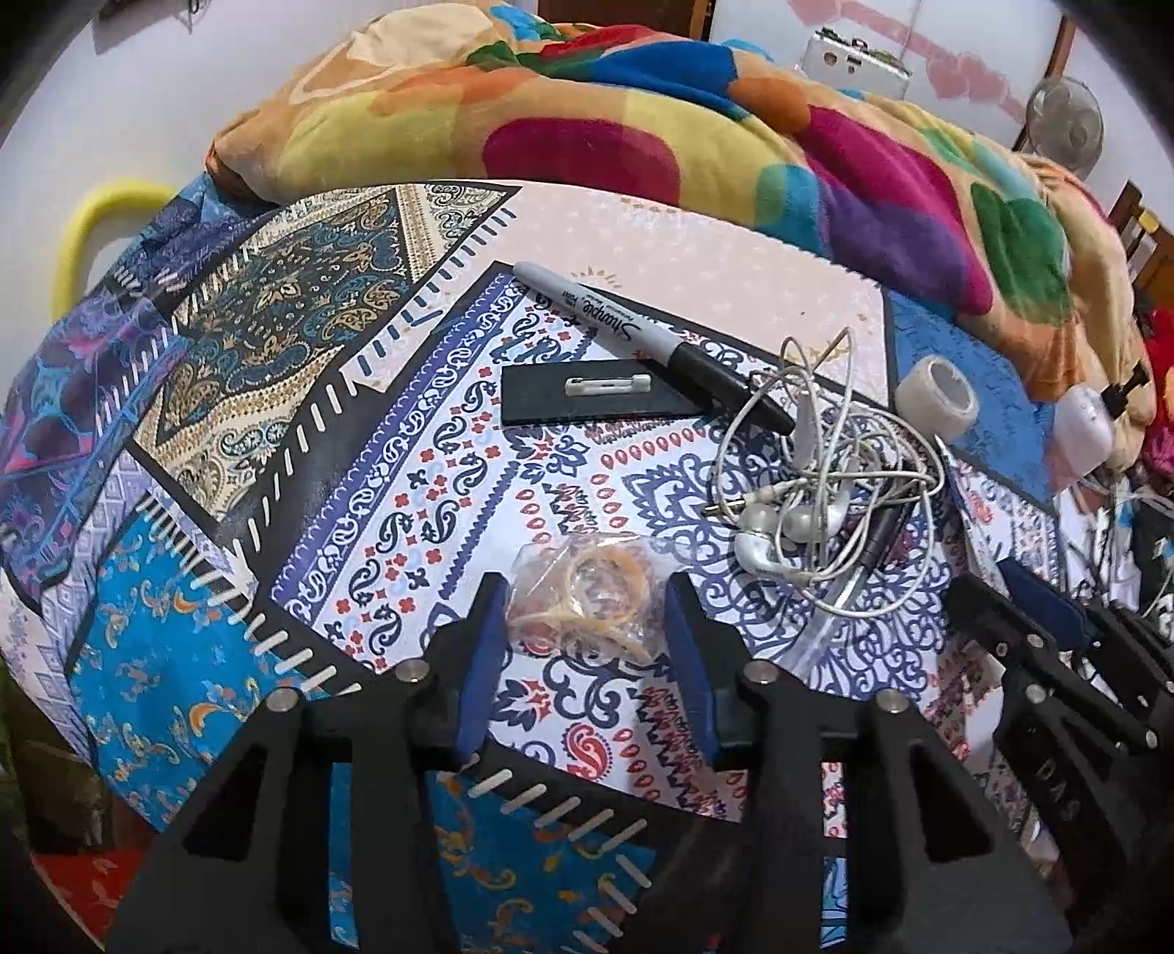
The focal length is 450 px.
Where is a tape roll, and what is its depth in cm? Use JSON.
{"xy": [936, 397], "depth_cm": 14.4}
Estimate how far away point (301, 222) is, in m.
0.234
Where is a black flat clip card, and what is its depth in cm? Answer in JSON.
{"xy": [595, 393], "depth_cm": 15.8}
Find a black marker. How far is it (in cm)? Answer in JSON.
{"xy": [646, 342], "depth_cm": 16.0}
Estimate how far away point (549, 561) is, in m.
0.126
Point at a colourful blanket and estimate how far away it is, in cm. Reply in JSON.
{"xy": [734, 147], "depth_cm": 24.2}
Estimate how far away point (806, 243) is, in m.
0.254
